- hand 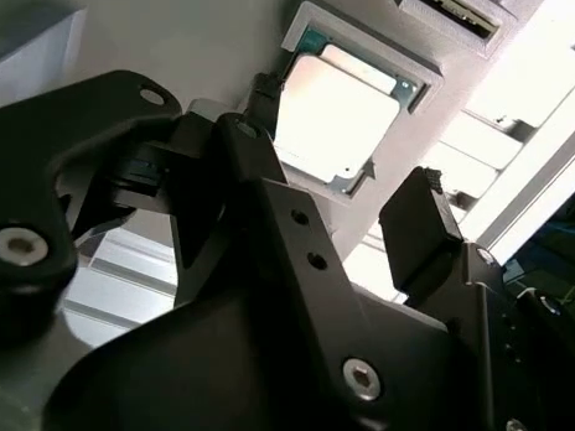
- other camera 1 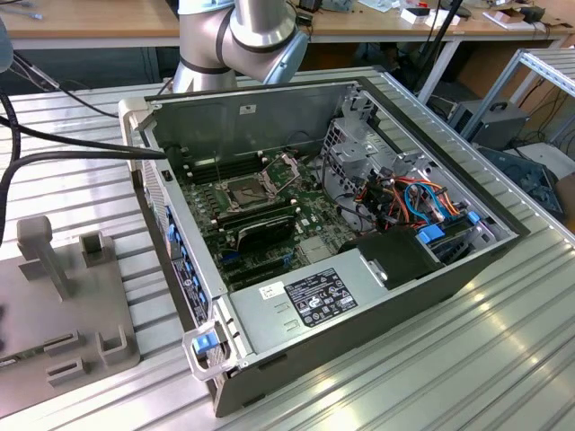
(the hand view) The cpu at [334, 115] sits 7 inches from the camera.
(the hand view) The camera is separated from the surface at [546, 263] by 49 inches.
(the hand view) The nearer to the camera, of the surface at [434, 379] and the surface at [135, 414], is the surface at [135, 414].
